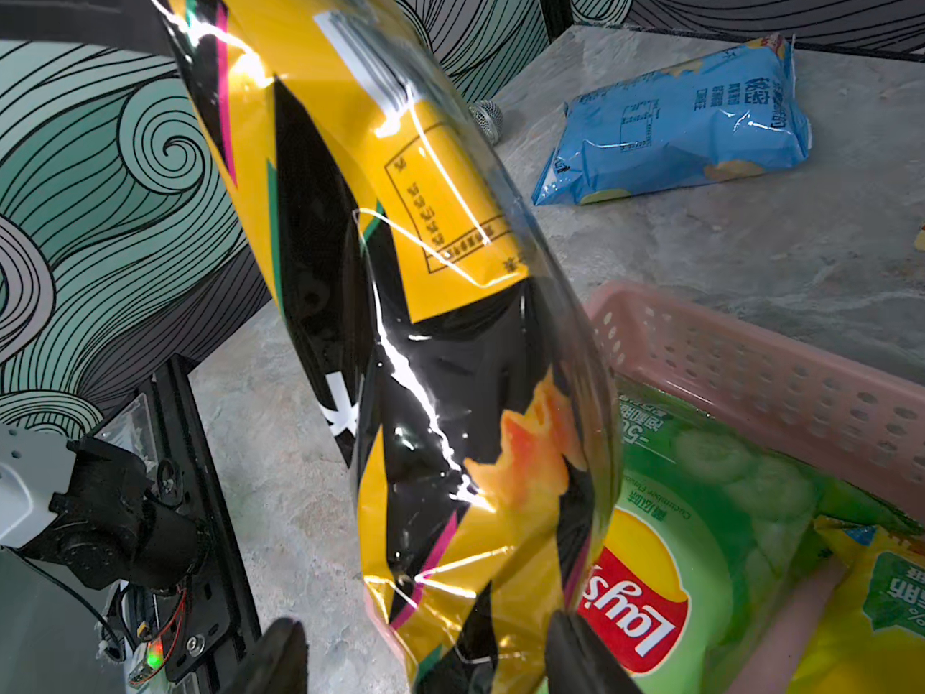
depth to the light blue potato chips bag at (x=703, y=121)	382 mm.
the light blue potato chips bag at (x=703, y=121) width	100 mm.
